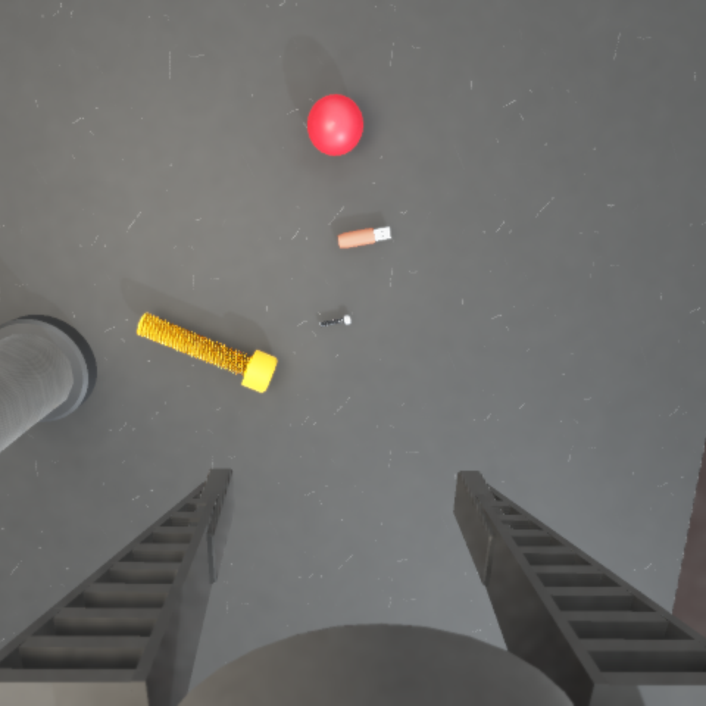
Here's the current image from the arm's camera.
Q1. Estimate the straight-line distance from the gripper tips to the bolt at column 337, row 321. Answer in mm. Leave out the unit.
A1. 263

Q2. Lining up with the plug — what's the left/right and up/down move for the gripper? Answer in mm.
A2. right by 26; up by 54

Q3. From the wrist camera, does point column 656, row 47 show up left or right of the gripper?
A3. right

